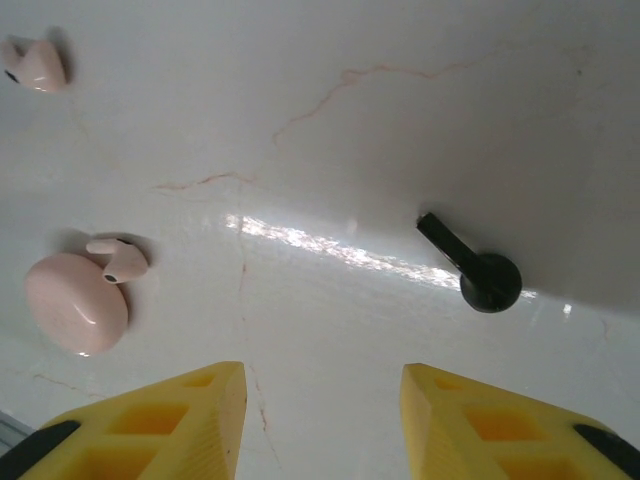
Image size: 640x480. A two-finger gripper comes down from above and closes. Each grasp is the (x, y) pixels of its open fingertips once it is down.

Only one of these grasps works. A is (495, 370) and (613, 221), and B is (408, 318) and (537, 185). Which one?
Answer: B

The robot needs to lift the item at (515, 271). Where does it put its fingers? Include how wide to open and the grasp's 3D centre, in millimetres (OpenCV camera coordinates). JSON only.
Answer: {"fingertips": [[423, 307], [506, 206]], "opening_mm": 39, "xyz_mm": [40, 6, 109]}

